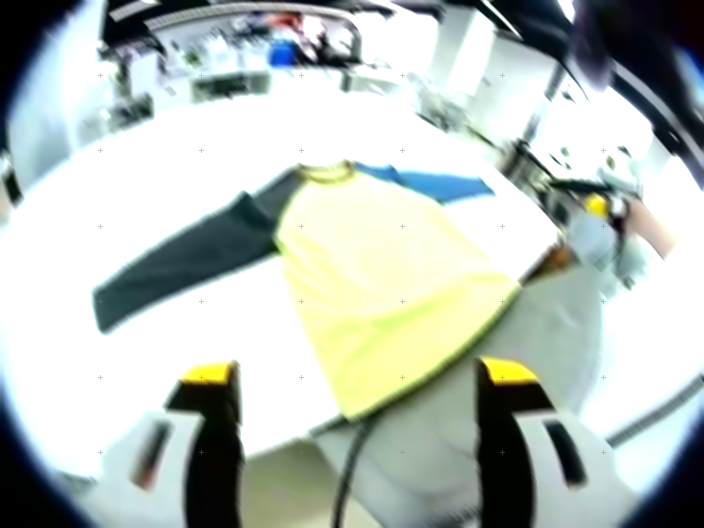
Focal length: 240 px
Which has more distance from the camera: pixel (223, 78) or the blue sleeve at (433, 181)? That would be pixel (223, 78).
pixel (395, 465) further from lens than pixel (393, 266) No
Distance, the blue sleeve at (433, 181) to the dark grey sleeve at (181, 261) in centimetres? Roughly 55.6 cm.
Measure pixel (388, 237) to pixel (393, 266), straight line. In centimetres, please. Roughly 5.9 cm.
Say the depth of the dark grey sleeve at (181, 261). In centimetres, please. Estimated at 28.4 cm.
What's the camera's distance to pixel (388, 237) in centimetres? 38.9 cm or so.
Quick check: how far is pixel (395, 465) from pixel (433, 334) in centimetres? Estimated: 17.2 cm.
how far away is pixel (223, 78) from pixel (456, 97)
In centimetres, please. 341.3 cm or so.
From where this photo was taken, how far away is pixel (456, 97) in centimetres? Roughly 289.4 cm from the viewpoint.
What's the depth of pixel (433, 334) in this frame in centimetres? Somewhere near 29.2 cm.
